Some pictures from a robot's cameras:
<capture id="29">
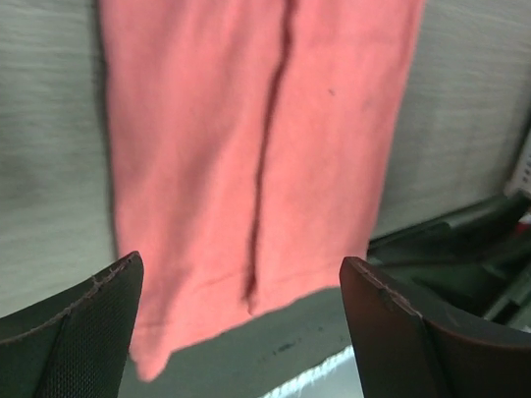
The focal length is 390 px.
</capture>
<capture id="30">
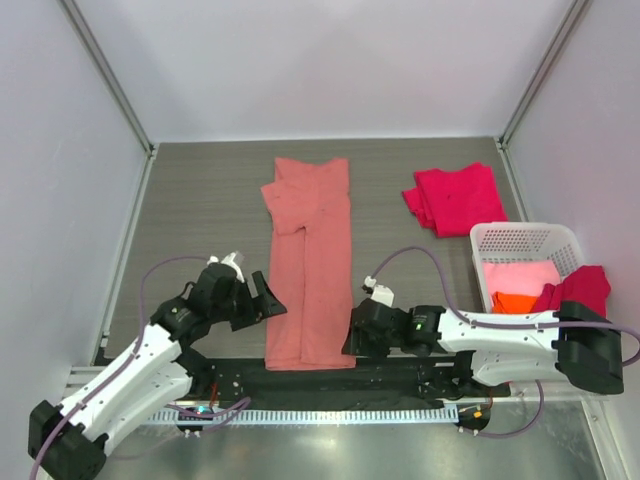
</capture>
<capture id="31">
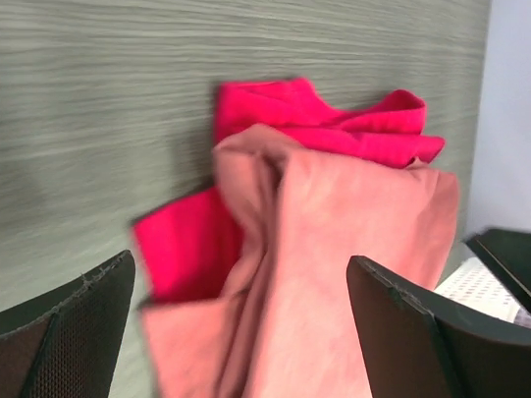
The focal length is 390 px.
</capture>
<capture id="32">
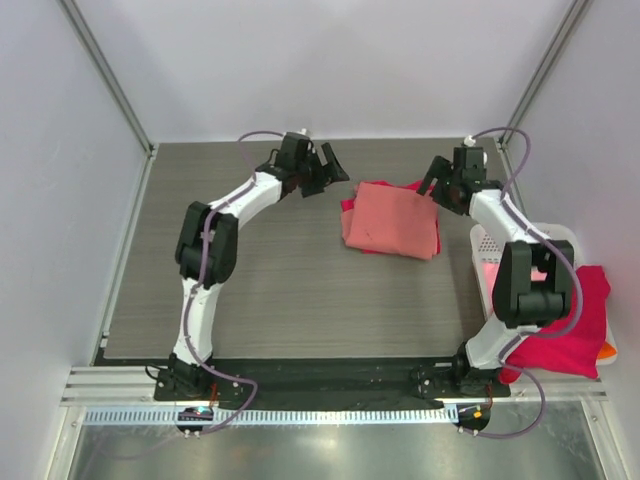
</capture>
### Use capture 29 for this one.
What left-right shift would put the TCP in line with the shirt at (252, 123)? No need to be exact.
4 millimeters right

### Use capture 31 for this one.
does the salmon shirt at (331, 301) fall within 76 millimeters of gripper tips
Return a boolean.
false

